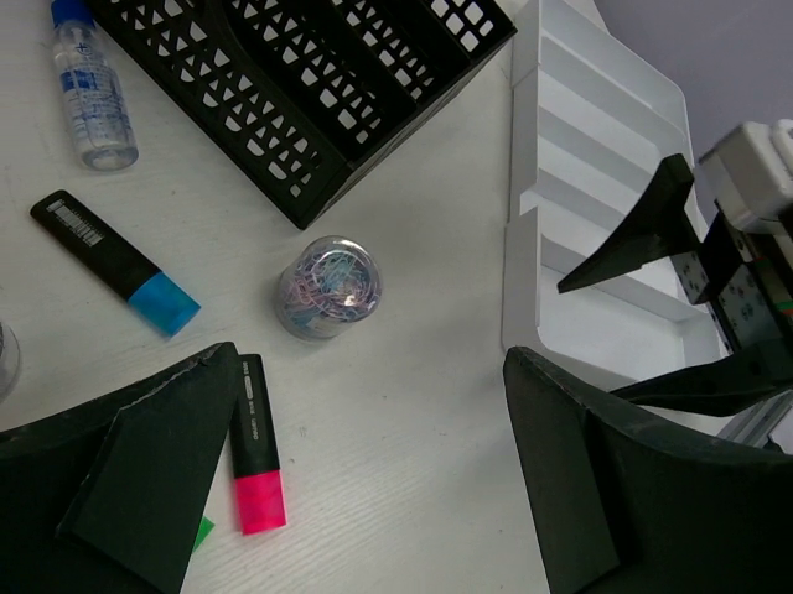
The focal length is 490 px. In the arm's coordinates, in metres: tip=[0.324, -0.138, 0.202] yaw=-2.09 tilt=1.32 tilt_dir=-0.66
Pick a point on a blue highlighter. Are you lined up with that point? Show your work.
Blue highlighter: pixel (118, 262)
Spot straight below the gripper: (239, 426)
Offset right in the image ≈ -0.082 m
Offset up in the image ≈ 0.085 m
Image right, in the arm's axes = (cos(yaw), sin(yaw)) = (cos(-2.09), sin(-2.09)) = (-0.496, -0.868)
Image up, in the arm's axes = (-sin(yaw), cos(yaw)) = (0.868, -0.496)
Move = offset right * image right + offset up * image up = -0.082 * (-0.496, -0.868) + 0.085 * (0.868, -0.496) = (0.114, 0.029) m
Target = tip + move = (0.324, -0.138) + (0.114, 0.029) = (0.438, -0.109) m
Distance to move = sqrt(0.114^2 + 0.029^2) = 0.118 m
Lined up (within 0.02 m)? 0.118 >= 0.02, so no
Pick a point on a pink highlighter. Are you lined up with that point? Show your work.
Pink highlighter: pixel (257, 452)
Spot straight below the gripper: (239, 426)
Offset right in the image ≈ 0.012 m
Offset up in the image ≈ -0.015 m
Image right, in the arm's axes = (cos(yaw), sin(yaw)) = (cos(-2.09), sin(-2.09)) = (-0.496, -0.868)
Image up, in the arm's axes = (-sin(yaw), cos(yaw)) = (0.868, -0.496)
Move = offset right * image right + offset up * image up = 0.012 * (-0.496, -0.868) + (-0.015) * (0.868, -0.496) = (-0.019, -0.003) m
Target = tip + move = (0.324, -0.138) + (-0.019, -0.003) = (0.305, -0.141) m
Distance to move = sqrt((-0.019)^2 + (-0.003)^2) = 0.019 m
Lined up (within 0.02 m)? 0.019 < 0.02, so yes
